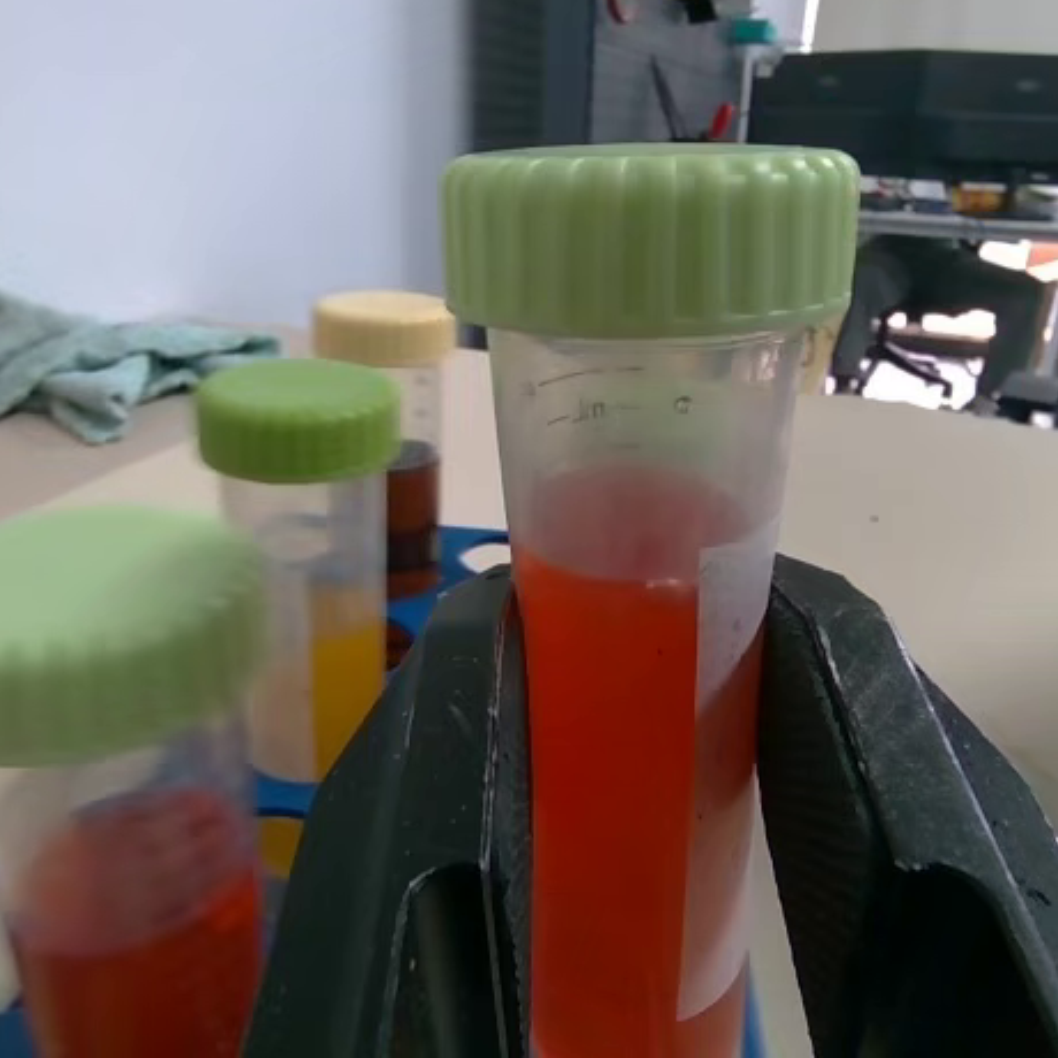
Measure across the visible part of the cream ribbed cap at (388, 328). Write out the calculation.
Physical size ≈ 3.3 cm
Opposite edges: (313, 328), (454, 328)
Apparent size = 454 − 313 = 141 px
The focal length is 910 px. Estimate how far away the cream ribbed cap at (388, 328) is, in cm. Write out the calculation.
Distance = focal length × physical size ÷ apparent size = 910 × 3.3 ÷ 141 = 21.3 cm
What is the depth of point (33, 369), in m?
0.508
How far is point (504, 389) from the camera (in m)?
0.078
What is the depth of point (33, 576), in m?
0.091
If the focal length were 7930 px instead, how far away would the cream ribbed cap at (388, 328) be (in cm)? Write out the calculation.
Distance = focal length × physical size ÷ apparent size = 7930 × 3.3 ÷ 141 = 185.6 cm
